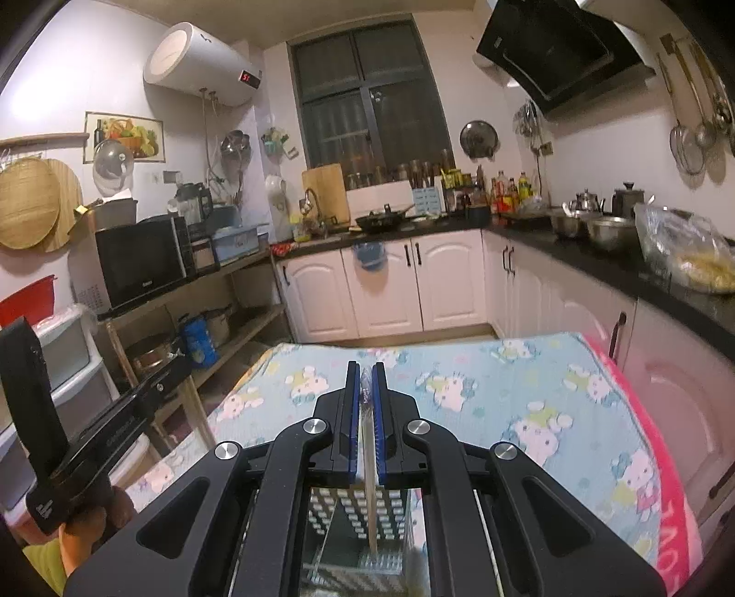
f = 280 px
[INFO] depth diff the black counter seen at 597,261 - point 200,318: -62cm.
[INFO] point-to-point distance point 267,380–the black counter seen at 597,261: 77cm.
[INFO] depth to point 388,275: 164cm.
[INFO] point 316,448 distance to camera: 7cm.
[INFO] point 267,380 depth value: 60cm.
